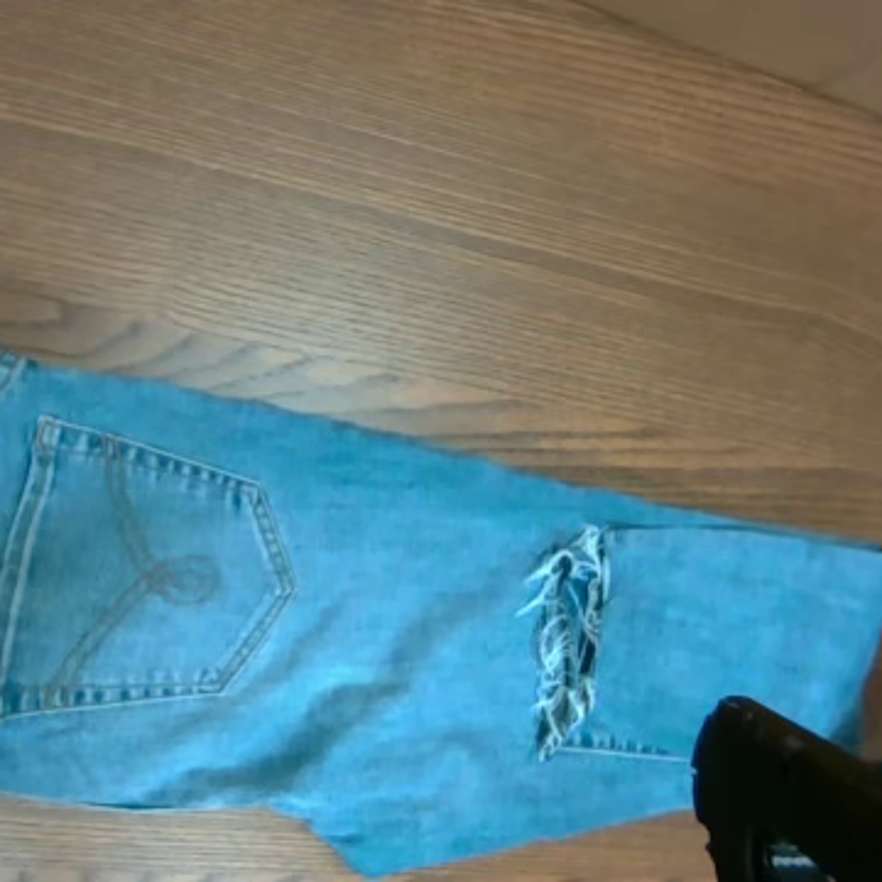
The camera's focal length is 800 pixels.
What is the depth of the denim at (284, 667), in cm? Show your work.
Actual size ~ 21.0 cm
Edge pixels: (253, 805), (340, 425)
Size in pixels = sqrt((340 - 253)**2 + (805 - 425)**2) = 390 px
Distance = focal length * actual size / size in pixels = 800 * 21.0 / 390 = 43.1 cm
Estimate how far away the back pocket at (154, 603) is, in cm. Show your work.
Actual size ~ 13.8 cm
Edge pixels: (3, 565), (264, 632)
Size in pixels = sqrt((264 - 3)**2 + (632 - 565)**2) = 269 px
Distance = focal length * actual size / size in pixels = 800 * 13.8 / 269 = 41.0 cm
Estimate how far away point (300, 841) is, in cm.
43.8
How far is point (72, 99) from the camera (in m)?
0.411
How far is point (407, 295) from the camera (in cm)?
46.3
